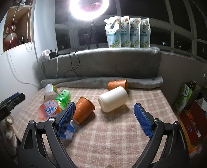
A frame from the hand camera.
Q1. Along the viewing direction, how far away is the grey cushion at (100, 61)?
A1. about 406 mm

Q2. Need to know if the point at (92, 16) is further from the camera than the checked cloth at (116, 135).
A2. yes

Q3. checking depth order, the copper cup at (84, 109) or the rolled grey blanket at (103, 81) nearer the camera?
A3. the copper cup

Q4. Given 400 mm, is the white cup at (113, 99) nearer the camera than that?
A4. yes

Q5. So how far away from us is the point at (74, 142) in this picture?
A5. about 175 mm

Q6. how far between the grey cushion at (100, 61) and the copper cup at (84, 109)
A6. about 260 mm

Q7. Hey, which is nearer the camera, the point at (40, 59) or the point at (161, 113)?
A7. the point at (161, 113)

